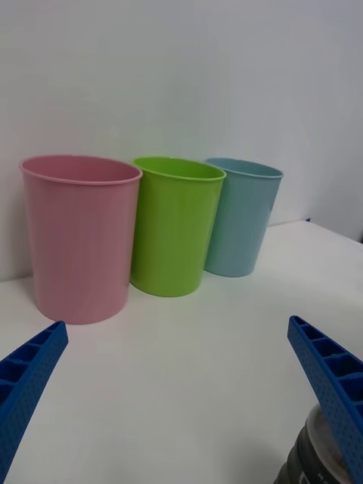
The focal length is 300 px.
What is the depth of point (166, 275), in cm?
52.7
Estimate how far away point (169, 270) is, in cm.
52.2
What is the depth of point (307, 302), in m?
0.590
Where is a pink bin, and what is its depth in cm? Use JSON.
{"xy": [81, 225], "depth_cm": 37.9}
